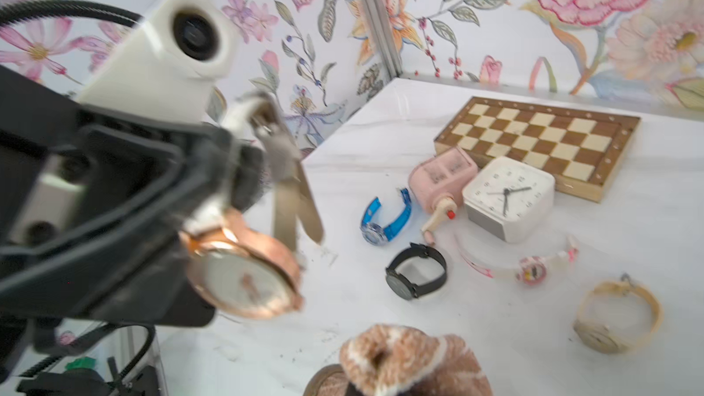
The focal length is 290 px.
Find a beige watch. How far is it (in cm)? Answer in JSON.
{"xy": [592, 333], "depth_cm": 26.9}
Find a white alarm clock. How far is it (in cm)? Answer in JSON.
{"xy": [508, 197], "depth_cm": 36.5}
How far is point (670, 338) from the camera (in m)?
0.254
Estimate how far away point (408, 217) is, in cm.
43.8
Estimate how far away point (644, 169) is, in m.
0.359
